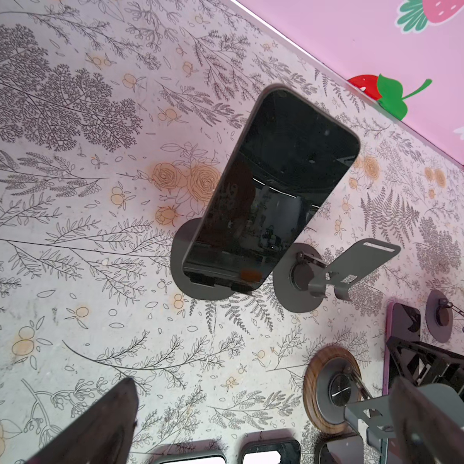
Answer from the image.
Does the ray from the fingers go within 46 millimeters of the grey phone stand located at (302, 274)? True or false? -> false
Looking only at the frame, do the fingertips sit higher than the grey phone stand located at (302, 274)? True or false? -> false
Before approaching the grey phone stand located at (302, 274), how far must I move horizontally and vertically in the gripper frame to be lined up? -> right 51 millimeters, down 93 millimeters
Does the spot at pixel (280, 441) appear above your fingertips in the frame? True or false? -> false
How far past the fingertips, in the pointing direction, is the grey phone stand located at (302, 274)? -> 214 millimeters
